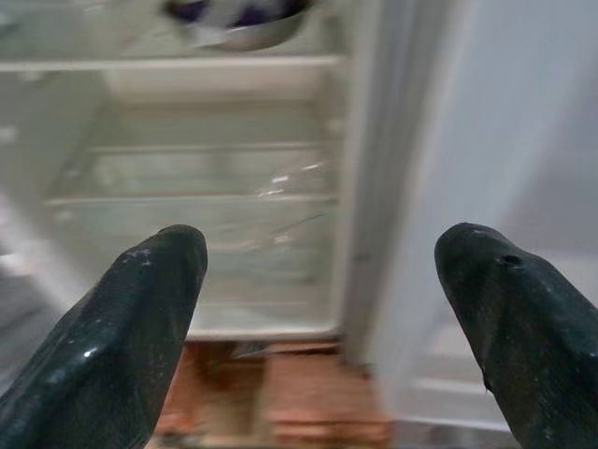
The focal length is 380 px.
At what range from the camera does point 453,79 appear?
7.82 inches

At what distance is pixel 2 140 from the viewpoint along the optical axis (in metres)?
0.447

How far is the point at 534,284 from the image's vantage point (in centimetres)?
6.7

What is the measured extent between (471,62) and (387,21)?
59 millimetres

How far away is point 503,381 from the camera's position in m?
0.075

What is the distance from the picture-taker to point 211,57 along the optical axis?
0.359m

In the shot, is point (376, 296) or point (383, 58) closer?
point (383, 58)

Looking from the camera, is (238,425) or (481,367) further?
(238,425)

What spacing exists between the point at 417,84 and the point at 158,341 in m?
0.221

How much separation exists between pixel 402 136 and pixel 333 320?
39.5cm

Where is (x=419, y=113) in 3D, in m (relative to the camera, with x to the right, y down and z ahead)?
(0.075, -0.071, 0.242)

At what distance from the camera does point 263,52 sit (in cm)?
36.1

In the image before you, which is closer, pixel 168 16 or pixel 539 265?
pixel 539 265

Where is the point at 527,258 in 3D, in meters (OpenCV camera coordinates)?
(0.044, 0.007, 0.074)

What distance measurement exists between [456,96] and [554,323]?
17.3 cm

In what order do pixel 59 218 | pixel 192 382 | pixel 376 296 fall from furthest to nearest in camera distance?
pixel 192 382 → pixel 59 218 → pixel 376 296

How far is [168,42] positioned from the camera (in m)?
0.364

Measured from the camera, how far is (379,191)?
1.045 ft

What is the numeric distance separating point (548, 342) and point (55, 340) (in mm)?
77

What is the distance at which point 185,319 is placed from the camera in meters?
0.087

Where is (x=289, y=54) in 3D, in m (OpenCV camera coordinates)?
(-0.012, -0.161, 0.360)

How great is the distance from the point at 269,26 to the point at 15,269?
16.89 inches

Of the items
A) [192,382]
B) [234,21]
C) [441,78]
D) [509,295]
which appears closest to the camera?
[509,295]
